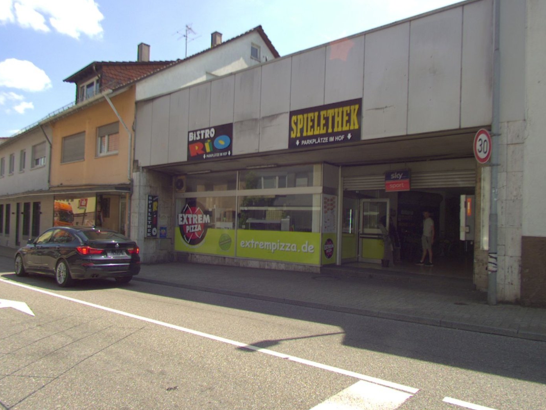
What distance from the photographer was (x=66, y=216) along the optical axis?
1945 centimetres

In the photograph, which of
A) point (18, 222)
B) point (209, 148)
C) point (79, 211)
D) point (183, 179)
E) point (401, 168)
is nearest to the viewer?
point (401, 168)

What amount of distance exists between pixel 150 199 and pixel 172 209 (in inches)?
45.0

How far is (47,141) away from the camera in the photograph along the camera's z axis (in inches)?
767

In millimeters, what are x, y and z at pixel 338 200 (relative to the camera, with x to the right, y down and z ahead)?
(2001, -141, 12141)

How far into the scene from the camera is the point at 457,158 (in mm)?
10313

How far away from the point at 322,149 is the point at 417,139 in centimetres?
233

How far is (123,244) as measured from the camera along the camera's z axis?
904 centimetres

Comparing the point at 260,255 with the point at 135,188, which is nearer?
the point at 260,255

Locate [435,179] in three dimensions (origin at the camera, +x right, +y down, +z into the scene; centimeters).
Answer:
(425, -66, 1060)

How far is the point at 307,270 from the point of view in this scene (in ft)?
37.8

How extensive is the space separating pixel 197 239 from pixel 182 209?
5.62ft

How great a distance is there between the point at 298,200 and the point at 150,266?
8741mm

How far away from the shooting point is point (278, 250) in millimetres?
12201

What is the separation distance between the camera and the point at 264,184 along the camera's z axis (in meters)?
17.6

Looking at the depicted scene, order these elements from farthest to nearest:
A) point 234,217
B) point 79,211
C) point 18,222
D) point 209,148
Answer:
1. point 18,222
2. point 79,211
3. point 234,217
4. point 209,148

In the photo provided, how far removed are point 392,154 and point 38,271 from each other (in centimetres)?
998

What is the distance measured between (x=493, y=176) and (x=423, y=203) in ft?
34.4

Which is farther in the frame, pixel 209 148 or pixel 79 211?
pixel 79 211

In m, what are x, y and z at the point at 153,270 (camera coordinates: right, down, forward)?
(-3.02, 1.59, 9.64)

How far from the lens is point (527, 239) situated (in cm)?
727

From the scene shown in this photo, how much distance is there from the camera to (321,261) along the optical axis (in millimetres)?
11287

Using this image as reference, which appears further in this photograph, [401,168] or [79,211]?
[79,211]
